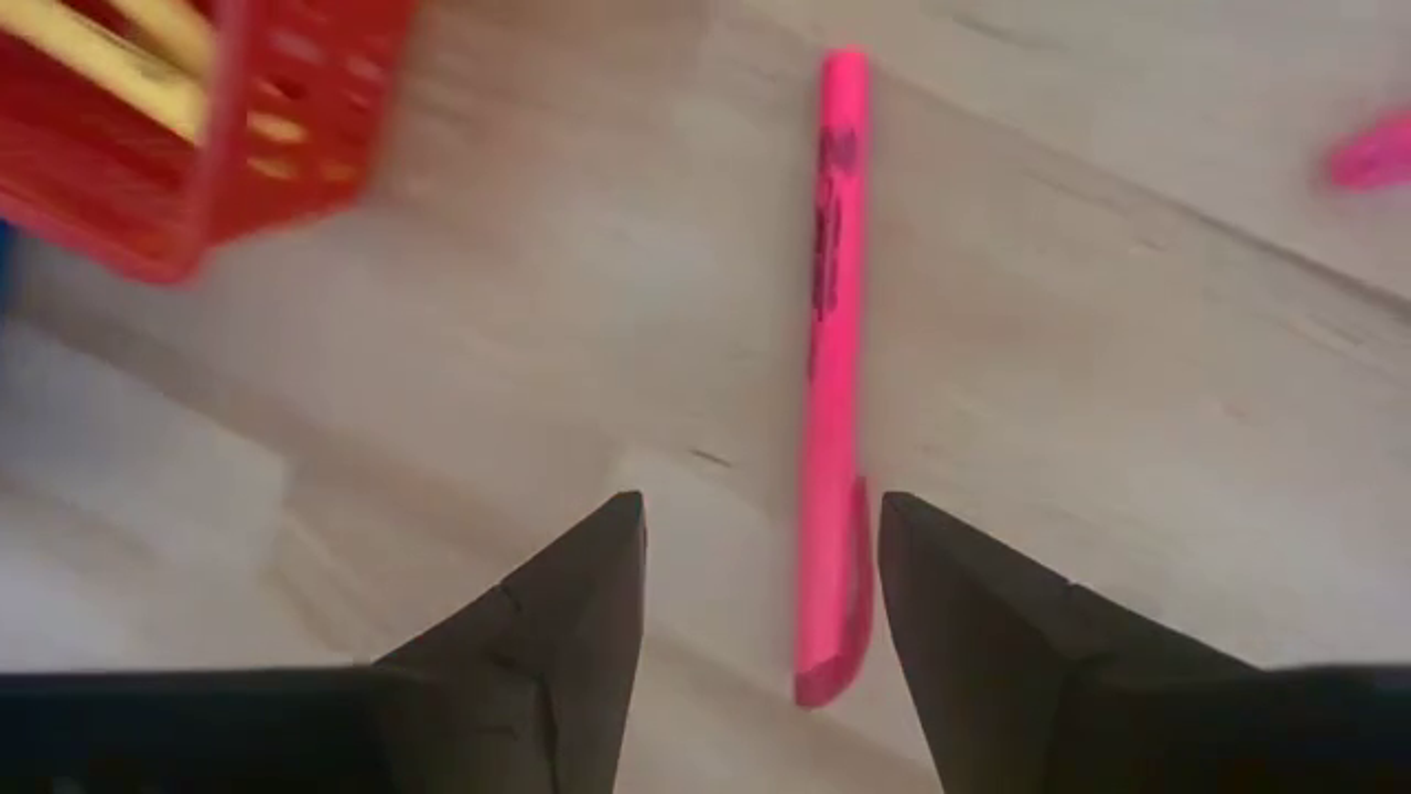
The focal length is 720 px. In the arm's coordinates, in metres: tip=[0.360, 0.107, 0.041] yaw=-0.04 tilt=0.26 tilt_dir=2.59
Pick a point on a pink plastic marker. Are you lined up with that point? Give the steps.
Pink plastic marker: pixel (834, 539)
Spot straight below the gripper: (797, 439)
Offset right in the picture: about 0.009 m
Offset up in the picture: about -0.021 m
Picture right, in the arm's axes = (cos(yaw), sin(yaw)) = (cos(-0.04), sin(-0.04)) = (0.999, -0.040)
Picture up, in the arm's axes = (-sin(yaw), cos(yaw)) = (0.040, 0.999)
Move = offset right * picture right + offset up * picture up = 0.009 * (0.999, -0.040) + (-0.021) * (0.040, 0.999) = (0.008, -0.021) m
New position = tip + move = (0.360, 0.107) + (0.008, -0.021) = (0.368, 0.086) m
Distance to move = sqrt(0.008^2 + (-0.021)^2) = 0.022 m
Lined up (within 0.02 m)? 0.022 >= 0.02, so no
